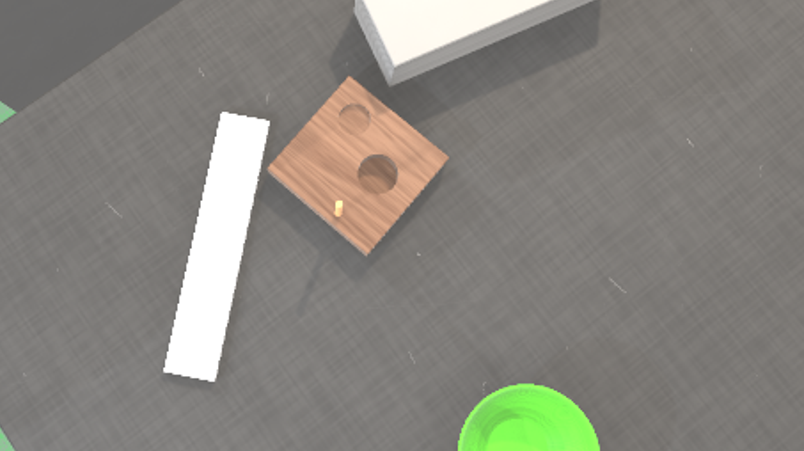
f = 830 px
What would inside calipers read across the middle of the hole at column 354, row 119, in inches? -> ~0.8 in
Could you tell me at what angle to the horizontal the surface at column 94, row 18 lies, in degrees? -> ~90°
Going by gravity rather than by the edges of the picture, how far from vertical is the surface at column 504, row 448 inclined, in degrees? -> ~90°
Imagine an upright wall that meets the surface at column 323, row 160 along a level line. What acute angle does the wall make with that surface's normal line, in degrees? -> ~0°
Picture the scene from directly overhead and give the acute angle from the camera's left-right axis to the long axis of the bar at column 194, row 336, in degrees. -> ~80°
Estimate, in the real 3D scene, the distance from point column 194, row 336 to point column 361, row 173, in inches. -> ~6.0 in
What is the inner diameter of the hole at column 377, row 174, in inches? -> ~1.0 in
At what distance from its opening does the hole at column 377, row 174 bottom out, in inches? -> ~0.5 in
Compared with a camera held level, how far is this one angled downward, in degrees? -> ~82°
